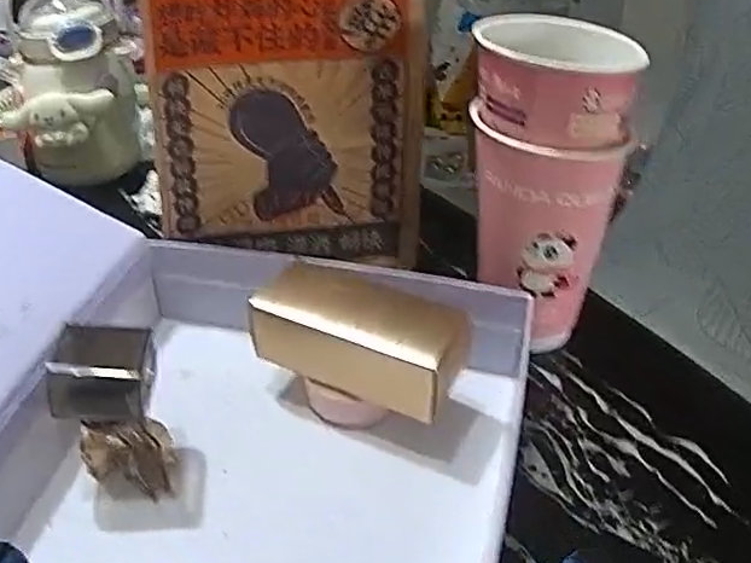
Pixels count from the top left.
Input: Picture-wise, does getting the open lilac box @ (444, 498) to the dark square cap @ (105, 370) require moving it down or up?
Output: up
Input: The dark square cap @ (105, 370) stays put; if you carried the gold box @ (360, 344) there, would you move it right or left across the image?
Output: left
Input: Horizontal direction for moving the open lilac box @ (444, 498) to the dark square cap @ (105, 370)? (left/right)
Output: left
